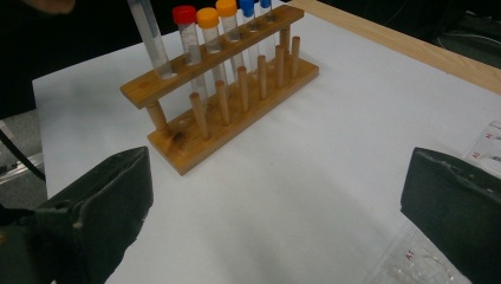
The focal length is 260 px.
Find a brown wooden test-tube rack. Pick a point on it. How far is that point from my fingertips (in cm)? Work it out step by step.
Where the fingertips would meet: at (270, 156), depth ≈ 11.2 cm
Brown wooden test-tube rack: at (187, 139), depth ≈ 28.6 cm
Forward = object depth - fingertip depth = 28.6 - 11.2 = 17.4 cm
Right of the fingertips ≈ -7.9 cm
Down from the fingertips ≈ -0.9 cm
Distance = √(forward² + right² + down²) = √(17.4² + (-7.9)² + (-0.9)²) = 19.1 cm
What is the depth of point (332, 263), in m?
0.203
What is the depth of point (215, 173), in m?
0.270
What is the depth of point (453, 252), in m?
0.069
